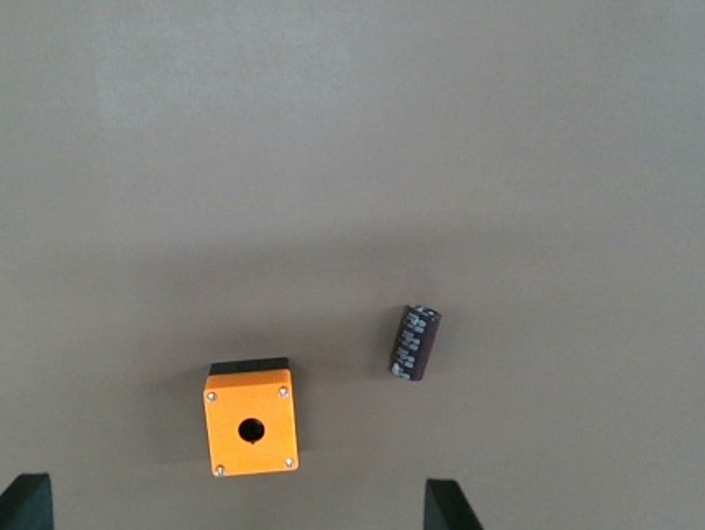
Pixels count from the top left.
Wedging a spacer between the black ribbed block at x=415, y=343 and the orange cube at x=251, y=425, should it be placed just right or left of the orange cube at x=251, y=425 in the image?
right
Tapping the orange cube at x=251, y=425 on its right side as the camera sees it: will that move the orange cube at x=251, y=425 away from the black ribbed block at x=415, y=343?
yes
